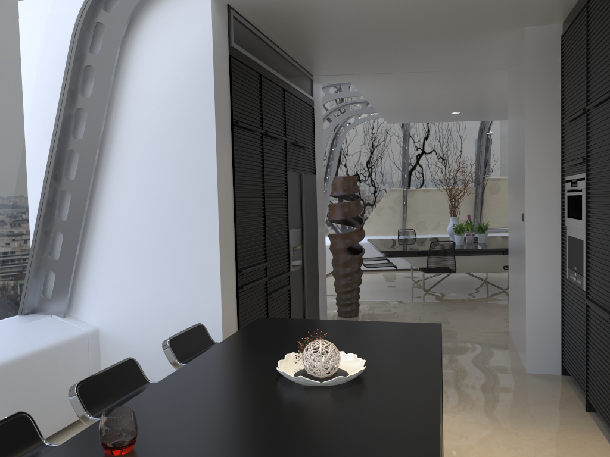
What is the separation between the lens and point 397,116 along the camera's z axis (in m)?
8.90

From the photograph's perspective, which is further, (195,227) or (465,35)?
(465,35)

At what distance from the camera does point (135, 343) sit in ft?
12.3

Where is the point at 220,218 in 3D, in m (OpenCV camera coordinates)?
(-0.57, -0.07, 3.55)

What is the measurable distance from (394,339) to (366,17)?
265 centimetres

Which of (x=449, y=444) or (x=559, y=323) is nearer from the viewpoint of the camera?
(x=449, y=444)

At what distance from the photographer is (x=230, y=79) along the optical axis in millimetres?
3717

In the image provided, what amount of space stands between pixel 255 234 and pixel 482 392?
215 centimetres

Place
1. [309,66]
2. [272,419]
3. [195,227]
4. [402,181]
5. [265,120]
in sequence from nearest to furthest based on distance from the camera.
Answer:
[272,419] < [195,227] < [265,120] < [309,66] < [402,181]

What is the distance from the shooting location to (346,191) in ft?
21.9

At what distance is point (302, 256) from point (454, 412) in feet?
7.21

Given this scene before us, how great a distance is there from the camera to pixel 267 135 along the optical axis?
4440mm

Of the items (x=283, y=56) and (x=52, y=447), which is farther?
(x=283, y=56)

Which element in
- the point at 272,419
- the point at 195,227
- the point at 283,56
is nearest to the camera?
the point at 272,419

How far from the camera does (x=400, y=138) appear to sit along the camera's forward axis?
10.9 m

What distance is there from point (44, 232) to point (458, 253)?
576cm

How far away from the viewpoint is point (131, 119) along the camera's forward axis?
144 inches

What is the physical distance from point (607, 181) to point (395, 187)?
8144 millimetres

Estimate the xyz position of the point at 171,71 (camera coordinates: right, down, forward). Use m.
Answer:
(-0.90, -1.06, 3.56)

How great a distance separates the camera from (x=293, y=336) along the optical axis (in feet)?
8.38

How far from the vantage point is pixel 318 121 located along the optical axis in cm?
611

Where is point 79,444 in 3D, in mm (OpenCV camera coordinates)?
(-616, 592, 1444)

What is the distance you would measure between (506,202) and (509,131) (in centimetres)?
598
